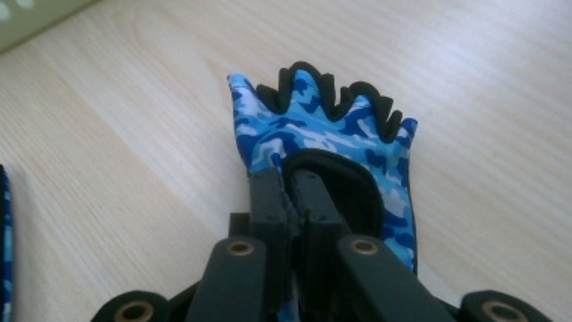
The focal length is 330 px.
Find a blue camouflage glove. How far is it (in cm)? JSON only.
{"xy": [292, 123], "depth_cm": 11.7}
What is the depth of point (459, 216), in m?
0.149
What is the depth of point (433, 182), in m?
0.158
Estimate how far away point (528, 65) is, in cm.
19.3
